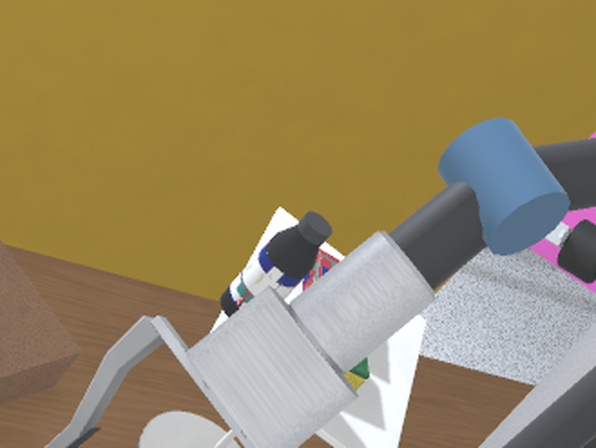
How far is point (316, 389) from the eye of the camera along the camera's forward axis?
2.184 ft

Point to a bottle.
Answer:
[279,263]

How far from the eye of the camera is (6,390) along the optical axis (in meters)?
1.223

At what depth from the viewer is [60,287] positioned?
1.420 m

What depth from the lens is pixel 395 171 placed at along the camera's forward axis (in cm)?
202.4

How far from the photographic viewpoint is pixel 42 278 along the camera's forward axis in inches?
55.60
